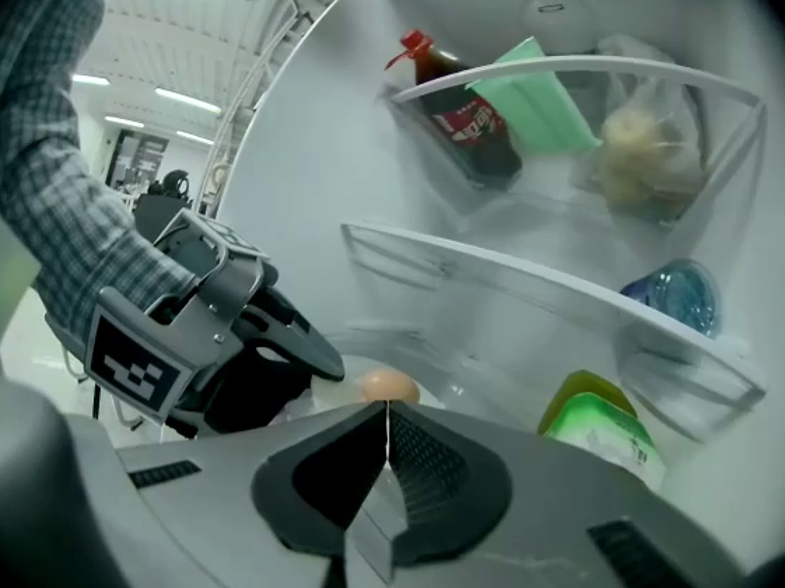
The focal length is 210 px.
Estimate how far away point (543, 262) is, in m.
0.335
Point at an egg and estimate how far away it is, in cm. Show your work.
Pixel: (388, 387)
Edge pixels: (358, 384), (417, 386)
Size in pixels = √((417 − 358)² + (386 − 384)²) = 59 px
Physical size ≈ 5.7 cm
Distance = focal length × physical size / size in pixels = 210 × 5.7 / 59 = 20.3 cm
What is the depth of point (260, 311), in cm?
13.9
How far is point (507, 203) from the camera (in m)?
0.384
